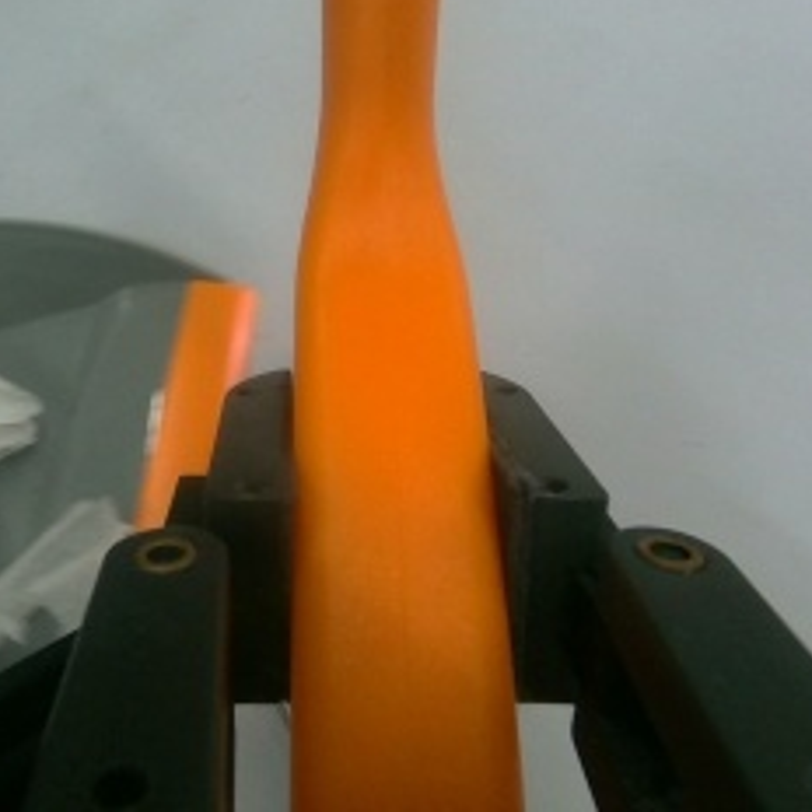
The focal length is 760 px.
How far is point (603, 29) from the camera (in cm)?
22.8
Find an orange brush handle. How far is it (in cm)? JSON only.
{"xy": [400, 691], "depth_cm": 7.2}
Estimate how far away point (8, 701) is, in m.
0.063
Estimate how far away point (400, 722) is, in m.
0.071
